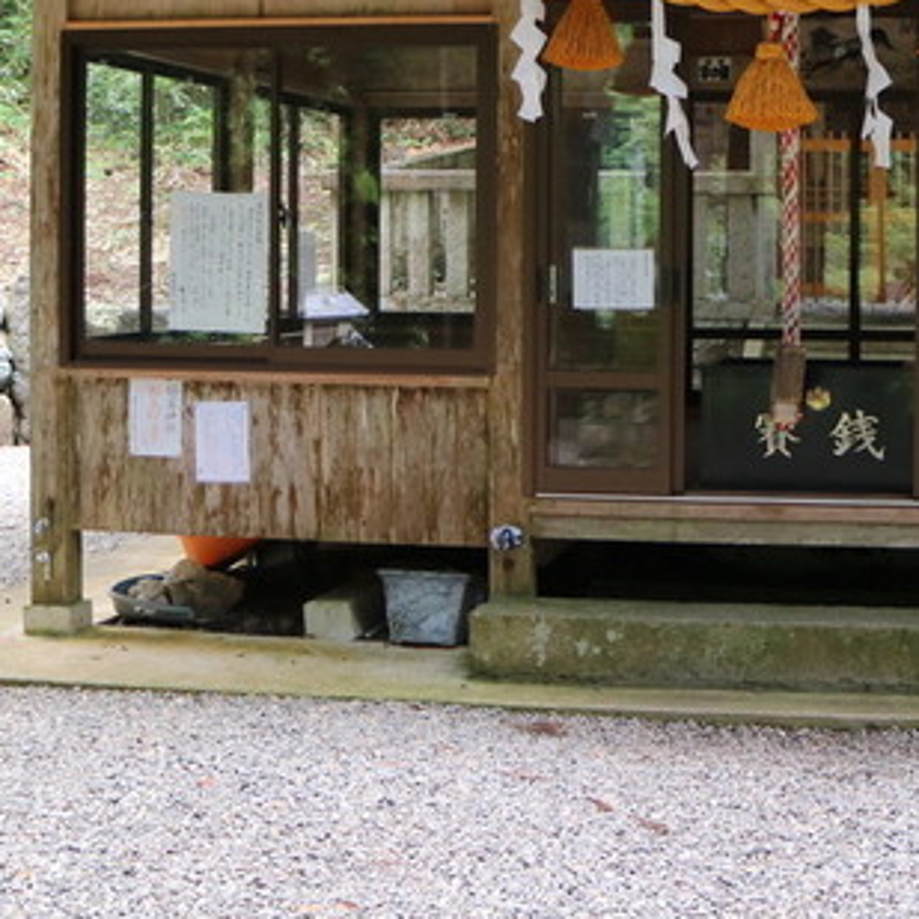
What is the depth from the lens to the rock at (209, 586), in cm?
723.8
